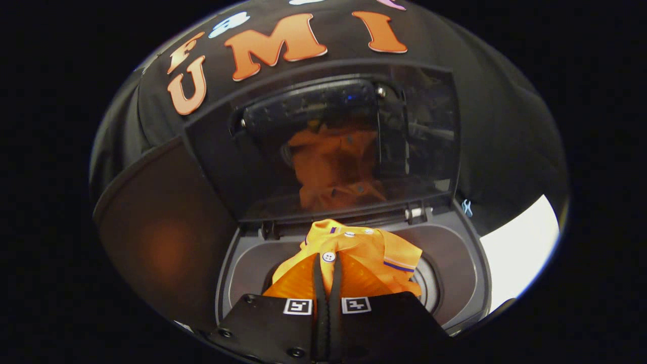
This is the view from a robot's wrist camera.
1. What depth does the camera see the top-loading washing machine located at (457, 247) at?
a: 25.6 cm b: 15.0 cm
b
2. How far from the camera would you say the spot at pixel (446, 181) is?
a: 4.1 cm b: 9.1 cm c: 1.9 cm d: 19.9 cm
d
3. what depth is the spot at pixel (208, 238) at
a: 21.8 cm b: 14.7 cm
a
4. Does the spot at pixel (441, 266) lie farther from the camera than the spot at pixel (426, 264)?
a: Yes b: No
b
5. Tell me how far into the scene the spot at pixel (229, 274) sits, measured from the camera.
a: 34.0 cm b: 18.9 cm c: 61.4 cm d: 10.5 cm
b
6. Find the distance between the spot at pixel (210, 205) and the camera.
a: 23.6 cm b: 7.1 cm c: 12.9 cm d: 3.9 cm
a
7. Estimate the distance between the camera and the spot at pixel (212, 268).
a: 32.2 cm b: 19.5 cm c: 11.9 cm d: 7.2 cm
b
